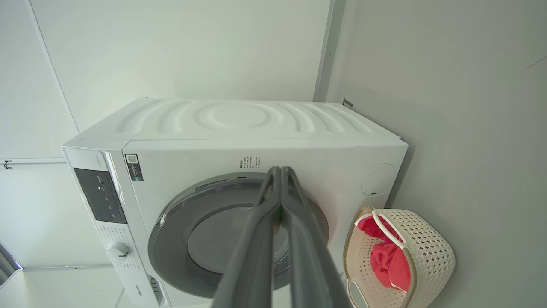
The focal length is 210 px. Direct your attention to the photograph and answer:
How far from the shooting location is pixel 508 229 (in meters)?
0.267

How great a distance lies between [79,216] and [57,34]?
2.250ft

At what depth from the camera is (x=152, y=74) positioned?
70.1 cm

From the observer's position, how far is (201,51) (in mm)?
693

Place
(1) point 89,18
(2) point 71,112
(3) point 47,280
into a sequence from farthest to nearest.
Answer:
(3) point 47,280 → (2) point 71,112 → (1) point 89,18

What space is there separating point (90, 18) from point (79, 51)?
109 millimetres

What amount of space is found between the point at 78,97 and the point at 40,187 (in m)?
0.402

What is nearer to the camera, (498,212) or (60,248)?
(498,212)

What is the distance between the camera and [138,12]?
63.0 cm

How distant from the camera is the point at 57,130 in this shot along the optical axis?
713mm

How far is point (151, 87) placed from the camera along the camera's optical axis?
72.6cm

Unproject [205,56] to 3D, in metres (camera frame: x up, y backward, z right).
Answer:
(0.324, -0.701, -0.226)

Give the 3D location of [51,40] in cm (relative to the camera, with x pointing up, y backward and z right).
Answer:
(35.6, -61.8, -69.7)

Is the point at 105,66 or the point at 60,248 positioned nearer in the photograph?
the point at 105,66

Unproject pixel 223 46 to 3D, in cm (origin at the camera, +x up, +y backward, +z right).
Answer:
(35.7, -69.8, -16.7)

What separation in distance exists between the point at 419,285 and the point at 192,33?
2.774 feet

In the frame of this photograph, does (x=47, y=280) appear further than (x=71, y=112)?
Yes

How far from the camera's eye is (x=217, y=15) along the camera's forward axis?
2.173 ft

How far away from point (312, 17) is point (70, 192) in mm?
1137

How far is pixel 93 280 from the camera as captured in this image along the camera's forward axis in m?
0.939

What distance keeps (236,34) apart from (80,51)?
497 mm

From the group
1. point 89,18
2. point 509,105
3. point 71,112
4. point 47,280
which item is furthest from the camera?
point 47,280

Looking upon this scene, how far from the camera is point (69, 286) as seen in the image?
35.23 inches
